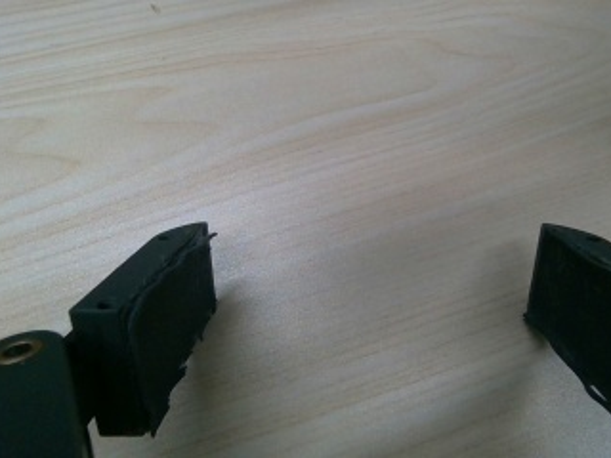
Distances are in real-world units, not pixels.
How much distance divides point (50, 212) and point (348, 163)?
88mm

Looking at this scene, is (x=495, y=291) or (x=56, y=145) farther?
(x=56, y=145)

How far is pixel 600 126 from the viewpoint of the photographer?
0.13m

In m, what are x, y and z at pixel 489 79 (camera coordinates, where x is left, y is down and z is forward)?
(-0.064, -0.052, 0.138)

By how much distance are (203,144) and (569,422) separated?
0.12 meters

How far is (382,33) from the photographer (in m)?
0.15

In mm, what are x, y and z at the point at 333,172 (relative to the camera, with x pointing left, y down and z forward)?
(-9, -17, 125)

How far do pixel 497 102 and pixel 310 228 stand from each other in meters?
0.08

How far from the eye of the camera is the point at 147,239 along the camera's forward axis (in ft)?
0.39

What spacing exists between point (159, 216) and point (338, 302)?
0.189ft

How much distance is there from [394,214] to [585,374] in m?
0.06

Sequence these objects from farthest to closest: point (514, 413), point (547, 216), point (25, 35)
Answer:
point (25, 35)
point (547, 216)
point (514, 413)

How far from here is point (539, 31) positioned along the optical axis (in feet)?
0.48

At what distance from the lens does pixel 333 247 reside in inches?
4.49

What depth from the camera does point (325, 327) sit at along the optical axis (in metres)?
0.10

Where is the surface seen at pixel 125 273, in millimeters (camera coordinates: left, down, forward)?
(30, 7, 71)

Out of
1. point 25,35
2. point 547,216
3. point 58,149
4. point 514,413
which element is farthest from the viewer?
point 25,35

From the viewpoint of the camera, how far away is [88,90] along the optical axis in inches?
5.81

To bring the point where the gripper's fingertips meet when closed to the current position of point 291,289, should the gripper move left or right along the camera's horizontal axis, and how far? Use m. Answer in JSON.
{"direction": "left", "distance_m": 0.022}

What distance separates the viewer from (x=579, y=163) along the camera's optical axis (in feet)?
0.39

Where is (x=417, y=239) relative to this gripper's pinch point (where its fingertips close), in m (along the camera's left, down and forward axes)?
(-0.012, -0.005, 0.001)

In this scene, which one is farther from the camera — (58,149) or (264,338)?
(58,149)

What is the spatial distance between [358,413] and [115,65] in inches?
5.53

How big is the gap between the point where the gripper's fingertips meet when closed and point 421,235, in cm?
1.5

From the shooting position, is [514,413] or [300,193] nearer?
[514,413]

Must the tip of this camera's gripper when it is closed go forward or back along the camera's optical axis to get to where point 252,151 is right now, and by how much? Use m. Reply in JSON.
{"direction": "forward", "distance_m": 0.018}

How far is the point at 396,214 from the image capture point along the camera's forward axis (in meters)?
0.12
